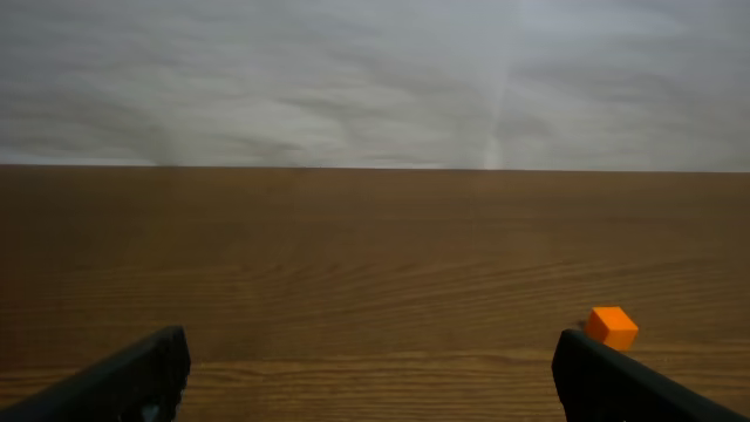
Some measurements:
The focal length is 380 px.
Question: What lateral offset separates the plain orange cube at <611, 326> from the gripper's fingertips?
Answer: 0.194 m right, more or less.

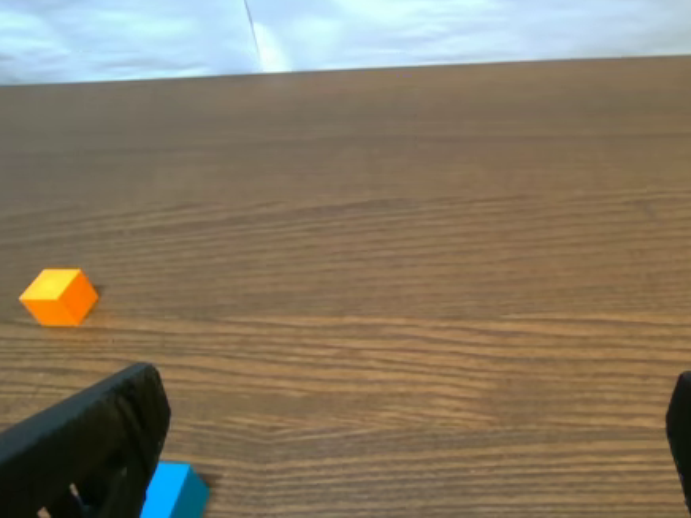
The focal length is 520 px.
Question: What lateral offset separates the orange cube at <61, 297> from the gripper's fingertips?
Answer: 0.225 m left, more or less.

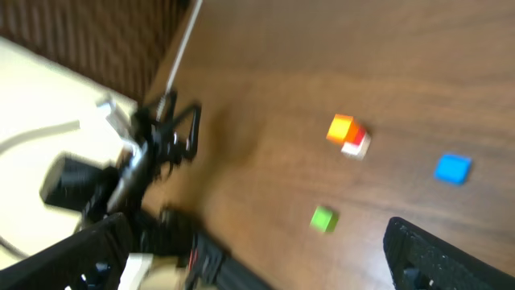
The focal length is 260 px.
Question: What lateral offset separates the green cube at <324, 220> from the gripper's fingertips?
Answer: 0.093 m right, more or less.

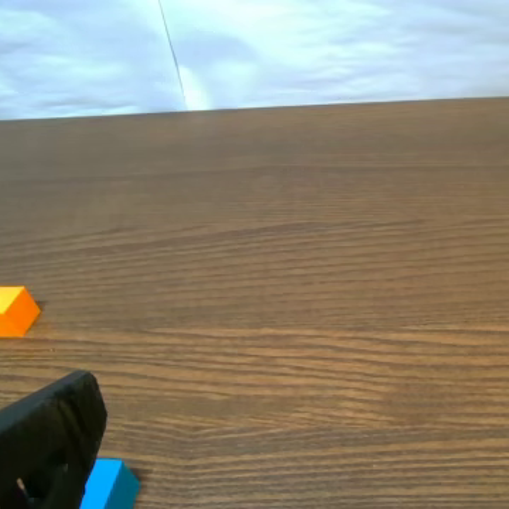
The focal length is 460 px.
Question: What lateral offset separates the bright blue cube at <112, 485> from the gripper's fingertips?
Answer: 0.103 m left, more or less.

